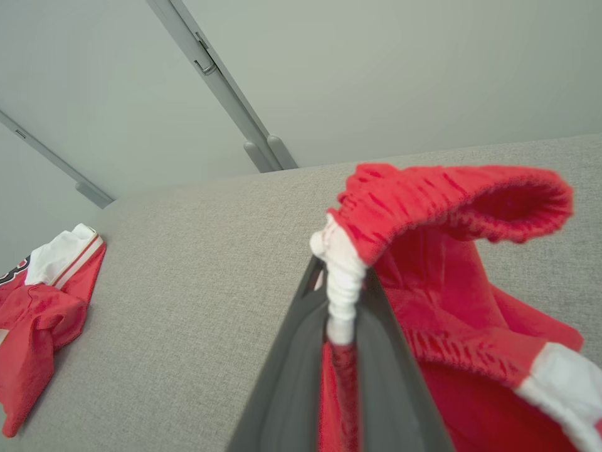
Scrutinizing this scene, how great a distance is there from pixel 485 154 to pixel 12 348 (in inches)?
23.47

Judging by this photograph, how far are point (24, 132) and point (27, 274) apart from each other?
933 millimetres

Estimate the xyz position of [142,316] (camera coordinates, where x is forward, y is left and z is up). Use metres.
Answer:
(0.343, 0.168, -0.096)

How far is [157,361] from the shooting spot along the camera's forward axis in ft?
0.96

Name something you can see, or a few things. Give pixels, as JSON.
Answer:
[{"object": "red shirt", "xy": [26, 314]}, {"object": "garment", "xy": [459, 201]}]

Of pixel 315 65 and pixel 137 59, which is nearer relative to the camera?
pixel 315 65

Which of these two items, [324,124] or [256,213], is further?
[324,124]

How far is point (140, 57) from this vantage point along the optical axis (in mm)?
683

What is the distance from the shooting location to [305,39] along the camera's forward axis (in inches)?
20.91

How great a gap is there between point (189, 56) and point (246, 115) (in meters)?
0.16

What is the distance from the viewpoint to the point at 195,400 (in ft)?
0.82

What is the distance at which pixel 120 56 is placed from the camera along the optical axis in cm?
69.6

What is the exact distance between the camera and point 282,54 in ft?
1.87

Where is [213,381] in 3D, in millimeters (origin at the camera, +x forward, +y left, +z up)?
(252, 69, -124)

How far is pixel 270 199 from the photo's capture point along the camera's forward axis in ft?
1.26

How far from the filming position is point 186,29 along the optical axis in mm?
600

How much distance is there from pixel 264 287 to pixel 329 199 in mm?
115

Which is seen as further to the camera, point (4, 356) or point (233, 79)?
point (233, 79)
